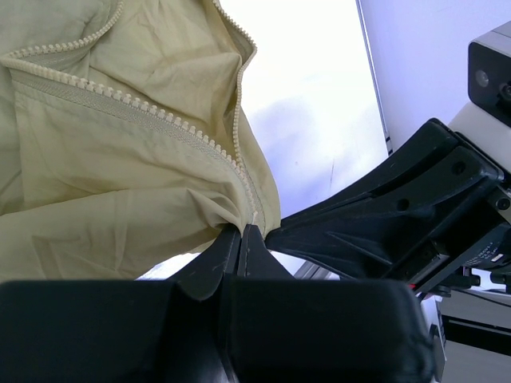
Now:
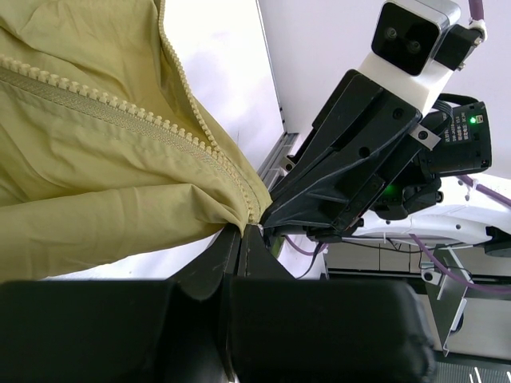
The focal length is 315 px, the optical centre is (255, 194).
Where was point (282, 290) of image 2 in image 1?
on the gripper
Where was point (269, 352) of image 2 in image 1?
on the gripper
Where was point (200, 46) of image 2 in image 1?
[295, 83]
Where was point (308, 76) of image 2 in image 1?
[421, 103]
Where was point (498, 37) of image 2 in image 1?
out of view
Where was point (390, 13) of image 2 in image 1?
moved
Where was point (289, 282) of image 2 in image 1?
on the gripper
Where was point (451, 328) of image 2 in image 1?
out of view
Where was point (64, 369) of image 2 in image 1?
on the gripper
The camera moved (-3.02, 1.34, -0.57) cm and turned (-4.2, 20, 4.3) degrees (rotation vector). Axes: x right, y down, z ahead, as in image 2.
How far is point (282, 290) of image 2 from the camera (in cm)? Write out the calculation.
Same point in image 1: it moves with the camera, so can't triangulate
Depth ~ 3.3 cm
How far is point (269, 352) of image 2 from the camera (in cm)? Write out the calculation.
Same point in image 1: it moves with the camera, so can't triangulate
Depth ~ 2.9 cm
